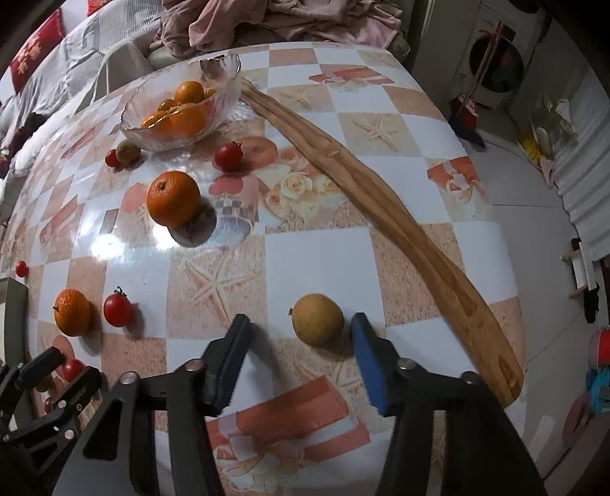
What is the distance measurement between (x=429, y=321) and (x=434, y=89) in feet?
4.623

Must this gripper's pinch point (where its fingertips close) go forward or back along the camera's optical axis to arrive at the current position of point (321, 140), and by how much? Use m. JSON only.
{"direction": "forward", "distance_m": 0.029}

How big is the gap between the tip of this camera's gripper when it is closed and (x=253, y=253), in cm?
5.1

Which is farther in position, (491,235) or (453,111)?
(453,111)

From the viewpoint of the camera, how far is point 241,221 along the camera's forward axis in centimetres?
14.8

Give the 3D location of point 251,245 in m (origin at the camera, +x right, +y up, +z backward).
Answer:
(-0.029, 0.009, -0.142)

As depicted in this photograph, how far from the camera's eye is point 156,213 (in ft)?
0.415

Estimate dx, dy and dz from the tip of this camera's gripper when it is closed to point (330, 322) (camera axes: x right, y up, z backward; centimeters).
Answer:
(1.3, 0.8, 2.5)

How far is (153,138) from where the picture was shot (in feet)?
0.463

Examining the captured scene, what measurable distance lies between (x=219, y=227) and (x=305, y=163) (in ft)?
0.256

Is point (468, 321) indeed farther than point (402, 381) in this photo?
Yes

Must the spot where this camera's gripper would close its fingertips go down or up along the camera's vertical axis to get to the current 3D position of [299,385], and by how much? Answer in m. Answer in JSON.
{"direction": "down", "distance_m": 0.031}

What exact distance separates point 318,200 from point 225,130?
0.380 ft

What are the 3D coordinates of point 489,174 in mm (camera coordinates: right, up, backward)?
(1003, 451, -872)

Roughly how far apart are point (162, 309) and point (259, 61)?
1.086 feet

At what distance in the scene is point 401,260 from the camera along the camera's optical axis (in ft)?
0.447

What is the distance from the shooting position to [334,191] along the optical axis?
0.154 m

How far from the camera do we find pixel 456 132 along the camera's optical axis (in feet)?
3.104

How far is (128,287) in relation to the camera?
133 mm

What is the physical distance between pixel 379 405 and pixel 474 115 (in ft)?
4.463

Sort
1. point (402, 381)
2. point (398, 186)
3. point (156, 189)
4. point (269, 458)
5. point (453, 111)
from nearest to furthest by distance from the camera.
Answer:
point (402, 381) → point (269, 458) → point (156, 189) → point (398, 186) → point (453, 111)

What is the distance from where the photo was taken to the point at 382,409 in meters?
0.061

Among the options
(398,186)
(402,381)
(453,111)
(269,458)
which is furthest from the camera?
(453,111)

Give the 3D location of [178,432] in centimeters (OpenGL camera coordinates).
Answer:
(-3.2, -4.6, -4.4)

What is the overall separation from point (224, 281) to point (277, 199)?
0.064m

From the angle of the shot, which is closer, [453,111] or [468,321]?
[468,321]

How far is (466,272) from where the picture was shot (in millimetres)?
130
